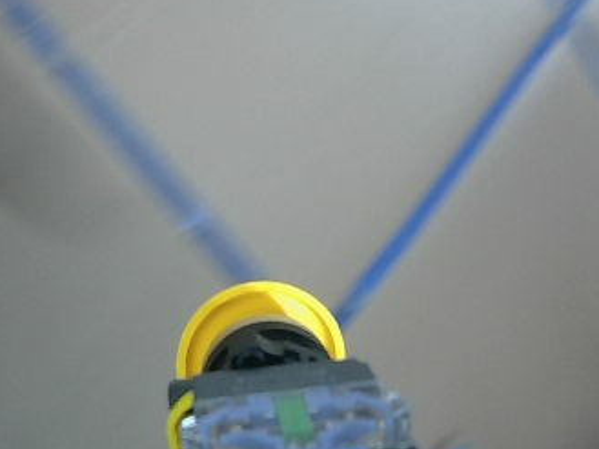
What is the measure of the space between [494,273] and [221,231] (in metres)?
0.163

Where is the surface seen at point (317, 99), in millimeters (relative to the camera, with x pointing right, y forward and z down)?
(8, 386, -57)

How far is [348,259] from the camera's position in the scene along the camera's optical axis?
1.290ft

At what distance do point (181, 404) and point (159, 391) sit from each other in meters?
0.189

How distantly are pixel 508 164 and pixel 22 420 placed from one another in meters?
0.280

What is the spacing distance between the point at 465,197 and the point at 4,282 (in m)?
0.236

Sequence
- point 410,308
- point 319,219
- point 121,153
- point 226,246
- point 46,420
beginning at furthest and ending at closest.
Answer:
point 410,308 > point 319,219 > point 226,246 > point 121,153 > point 46,420

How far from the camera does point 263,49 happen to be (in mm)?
371

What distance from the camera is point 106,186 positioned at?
32.7cm

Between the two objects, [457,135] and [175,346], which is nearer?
[175,346]

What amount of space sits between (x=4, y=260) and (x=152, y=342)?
0.068 metres

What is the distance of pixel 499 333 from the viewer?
1.464 ft

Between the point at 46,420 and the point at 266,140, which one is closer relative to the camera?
the point at 46,420

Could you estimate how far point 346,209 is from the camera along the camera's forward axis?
0.394m

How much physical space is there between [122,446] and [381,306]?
140 millimetres

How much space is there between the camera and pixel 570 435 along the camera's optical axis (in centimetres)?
47.4

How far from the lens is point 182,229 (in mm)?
345

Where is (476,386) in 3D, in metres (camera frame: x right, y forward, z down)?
(0.088, 0.435, 0.082)

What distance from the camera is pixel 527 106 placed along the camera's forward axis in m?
0.465

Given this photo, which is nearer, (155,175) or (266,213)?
(155,175)

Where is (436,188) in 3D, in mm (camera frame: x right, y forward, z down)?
(67, 425, -18)

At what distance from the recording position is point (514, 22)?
46.2 centimetres

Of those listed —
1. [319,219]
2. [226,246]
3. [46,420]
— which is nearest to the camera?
[46,420]
